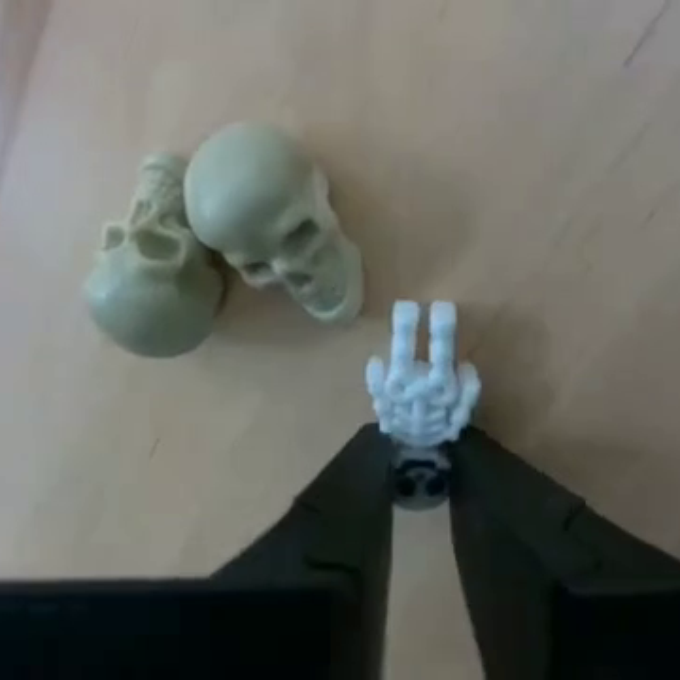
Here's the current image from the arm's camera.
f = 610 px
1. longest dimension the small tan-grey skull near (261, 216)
1.4 inches.
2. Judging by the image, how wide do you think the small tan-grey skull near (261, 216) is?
0.8 inches.
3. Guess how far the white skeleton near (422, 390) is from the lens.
3.8 inches.
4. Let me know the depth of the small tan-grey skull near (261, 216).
3.5 inches.
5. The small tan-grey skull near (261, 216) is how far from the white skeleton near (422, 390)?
1.4 inches.
